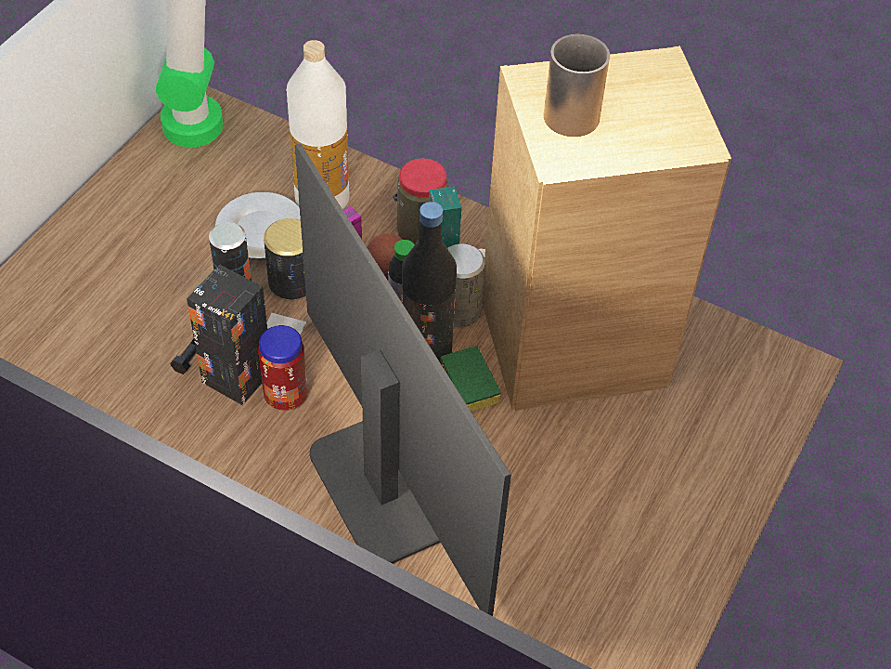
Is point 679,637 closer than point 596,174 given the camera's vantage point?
No

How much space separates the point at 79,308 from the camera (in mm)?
2077

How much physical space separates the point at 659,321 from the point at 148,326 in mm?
757

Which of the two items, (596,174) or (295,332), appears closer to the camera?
(596,174)

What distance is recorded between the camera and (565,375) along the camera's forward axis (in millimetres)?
1945

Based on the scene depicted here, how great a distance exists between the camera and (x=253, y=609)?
165.2cm

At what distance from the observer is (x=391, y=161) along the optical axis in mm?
3201

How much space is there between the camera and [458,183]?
3.164 m

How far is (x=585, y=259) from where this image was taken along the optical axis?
1.747m

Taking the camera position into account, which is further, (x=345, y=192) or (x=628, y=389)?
(x=345, y=192)

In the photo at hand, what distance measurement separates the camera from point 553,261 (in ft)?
5.701

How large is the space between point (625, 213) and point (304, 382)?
1.772ft

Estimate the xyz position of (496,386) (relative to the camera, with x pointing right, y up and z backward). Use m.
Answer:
(0.073, -0.074, -1.980)

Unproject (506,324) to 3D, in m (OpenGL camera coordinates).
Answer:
(0.086, 0.014, -1.943)

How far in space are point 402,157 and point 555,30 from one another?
602mm

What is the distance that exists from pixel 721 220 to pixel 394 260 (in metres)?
1.324

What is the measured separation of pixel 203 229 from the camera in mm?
2184
